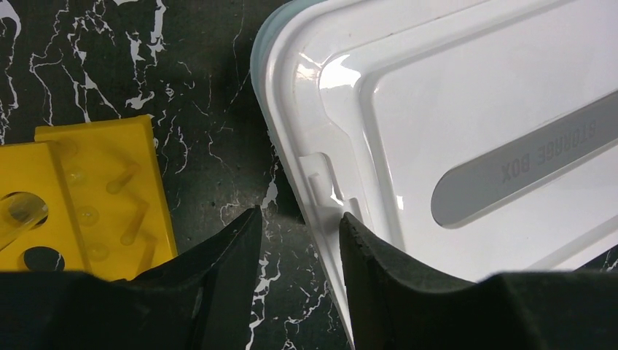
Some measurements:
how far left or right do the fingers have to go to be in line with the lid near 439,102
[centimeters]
About 6.7 centimeters to the right, I think.

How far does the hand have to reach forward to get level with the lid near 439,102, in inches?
About 1.6 inches, forward only.

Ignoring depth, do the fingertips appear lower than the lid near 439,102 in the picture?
Yes.

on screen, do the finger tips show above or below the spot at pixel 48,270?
The finger tips appear above the spot at pixel 48,270 in the camera image.

